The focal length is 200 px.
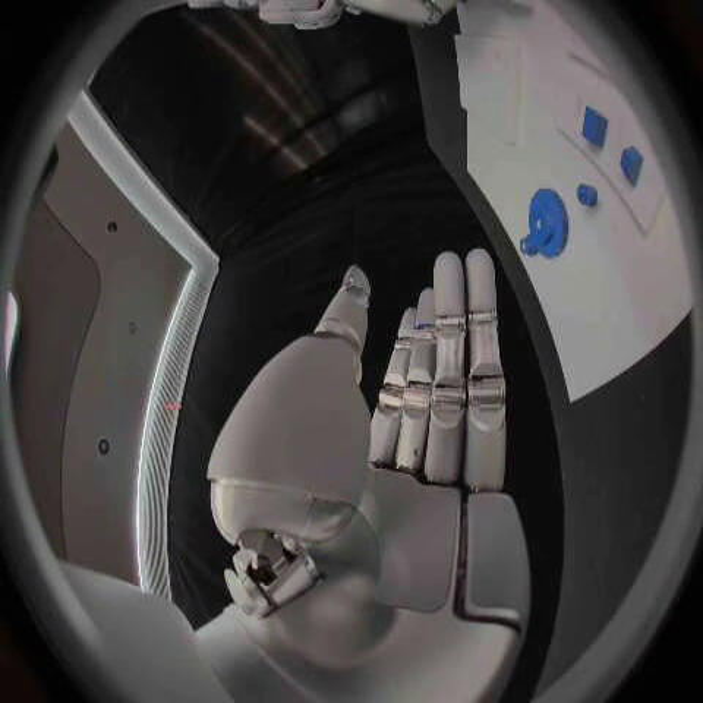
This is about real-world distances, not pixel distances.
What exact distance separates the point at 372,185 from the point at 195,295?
57.43 inches

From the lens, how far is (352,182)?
1.094 metres

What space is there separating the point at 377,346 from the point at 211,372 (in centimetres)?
102.9

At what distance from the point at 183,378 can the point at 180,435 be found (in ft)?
1.103

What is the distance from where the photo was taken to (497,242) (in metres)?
0.294

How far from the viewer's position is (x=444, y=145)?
376 mm

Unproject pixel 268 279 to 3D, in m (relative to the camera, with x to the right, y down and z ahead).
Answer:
(-0.505, -0.342, 1.083)

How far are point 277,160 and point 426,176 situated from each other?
2.952 feet

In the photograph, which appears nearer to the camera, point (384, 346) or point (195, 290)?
point (384, 346)

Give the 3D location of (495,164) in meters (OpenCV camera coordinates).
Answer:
(0.205, -0.219, 0.201)

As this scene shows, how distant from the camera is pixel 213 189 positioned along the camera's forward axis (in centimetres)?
104.7

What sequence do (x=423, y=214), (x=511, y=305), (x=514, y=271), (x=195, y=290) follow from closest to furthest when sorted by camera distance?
(x=514, y=271), (x=511, y=305), (x=423, y=214), (x=195, y=290)

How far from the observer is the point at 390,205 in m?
0.899

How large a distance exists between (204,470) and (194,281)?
3.819 feet

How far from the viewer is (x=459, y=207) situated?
75.5 cm

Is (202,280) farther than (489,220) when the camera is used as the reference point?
Yes

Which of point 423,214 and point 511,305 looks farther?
point 423,214

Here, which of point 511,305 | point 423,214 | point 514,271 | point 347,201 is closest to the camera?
point 514,271

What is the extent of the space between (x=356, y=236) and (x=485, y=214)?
2.291ft

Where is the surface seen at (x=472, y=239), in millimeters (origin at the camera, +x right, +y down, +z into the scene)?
(474, -366, 687)

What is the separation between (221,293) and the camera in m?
1.284

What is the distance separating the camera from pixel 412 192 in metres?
0.875

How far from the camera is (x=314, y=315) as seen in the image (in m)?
0.859
